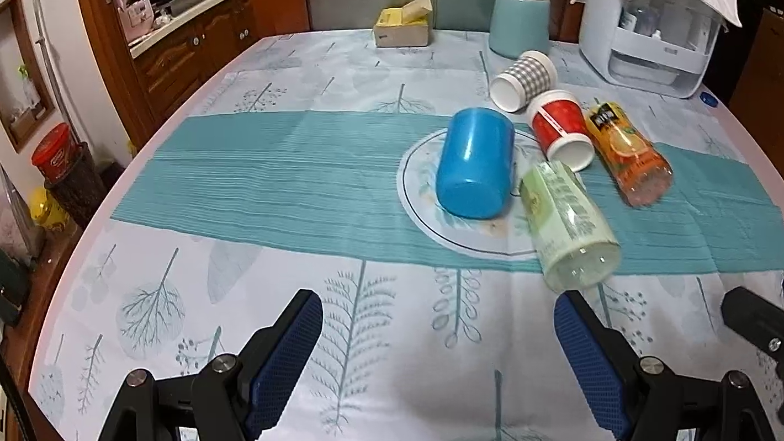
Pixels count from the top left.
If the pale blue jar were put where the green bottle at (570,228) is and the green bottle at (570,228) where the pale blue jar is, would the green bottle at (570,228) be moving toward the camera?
no
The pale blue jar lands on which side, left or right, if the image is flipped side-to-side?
left
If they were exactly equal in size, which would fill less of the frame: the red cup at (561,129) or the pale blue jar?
the pale blue jar
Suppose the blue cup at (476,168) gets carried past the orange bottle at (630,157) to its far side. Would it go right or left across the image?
right
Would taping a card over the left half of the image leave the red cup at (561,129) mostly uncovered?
yes
